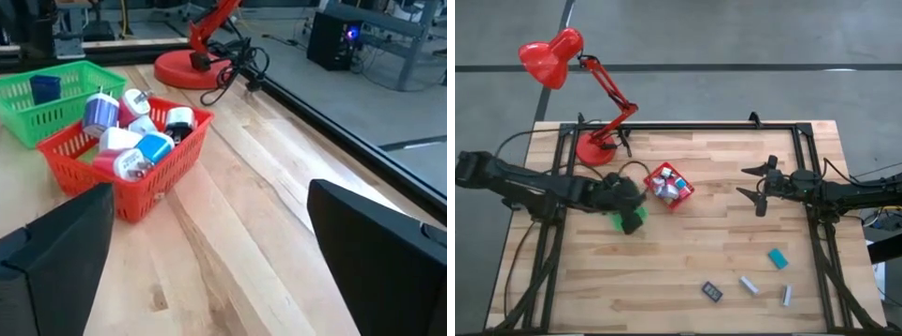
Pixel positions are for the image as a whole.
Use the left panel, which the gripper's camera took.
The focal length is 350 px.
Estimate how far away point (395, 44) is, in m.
2.989
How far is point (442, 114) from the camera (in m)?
2.546
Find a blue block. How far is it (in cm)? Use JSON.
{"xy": [45, 87], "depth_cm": 43.6}
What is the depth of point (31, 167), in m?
0.380
